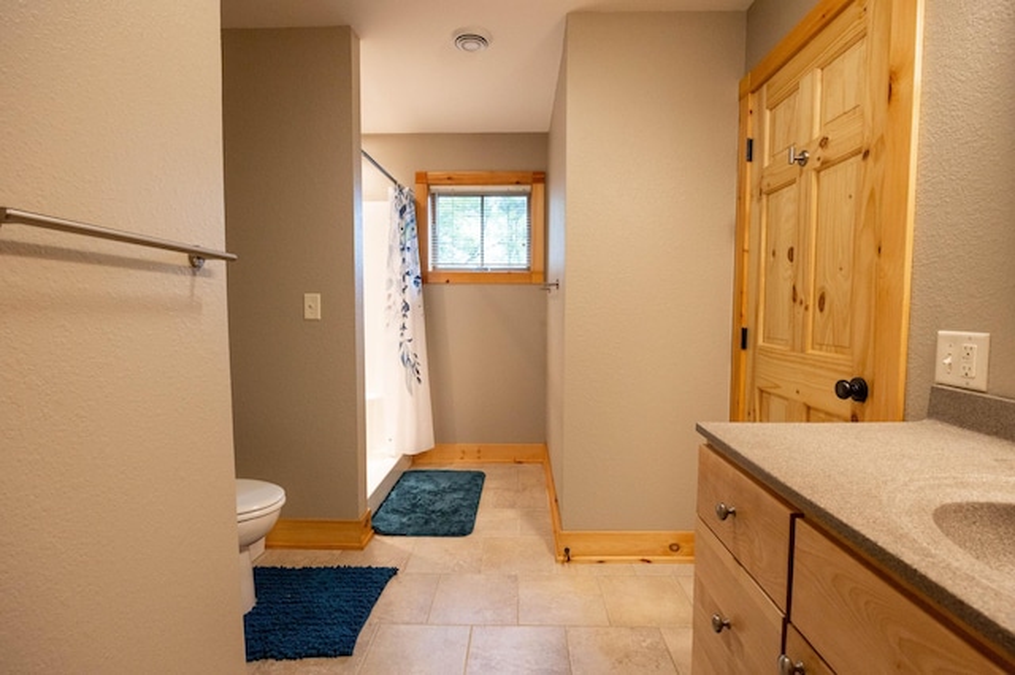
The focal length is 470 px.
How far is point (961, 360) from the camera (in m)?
0.979
